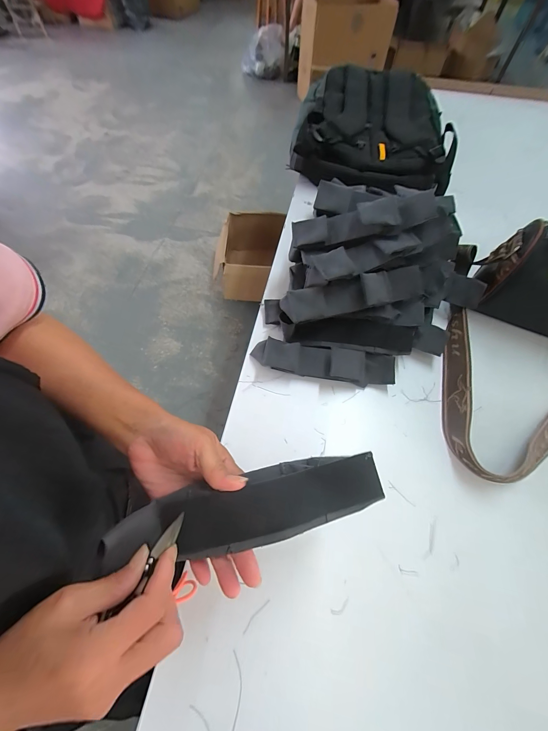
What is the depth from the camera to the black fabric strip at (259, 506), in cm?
22.7
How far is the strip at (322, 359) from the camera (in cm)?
42.9
